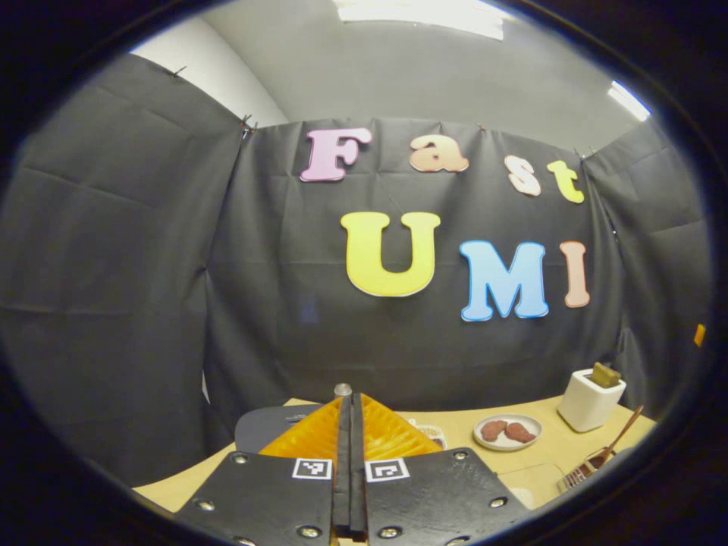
Euclidean distance the spot at pixel (258, 142) to the plate at pixel (506, 430) = 165.9 centimetres
Euclidean distance the spot at pixel (280, 244) to the spot at pixel (528, 177) = 115.4 centimetres
Euclidean distance the spot at pixel (522, 414) to the spot at pixel (439, 158) = 115.2 centimetres
Euclidean distance the spot at pixel (447, 236) to the spot at pixel (240, 152) = 108.8 centimetres
the plate at pixel (506, 430) camera range = 44.0 centimetres
the spot at pixel (447, 236) distance to camera = 83.6 centimetres
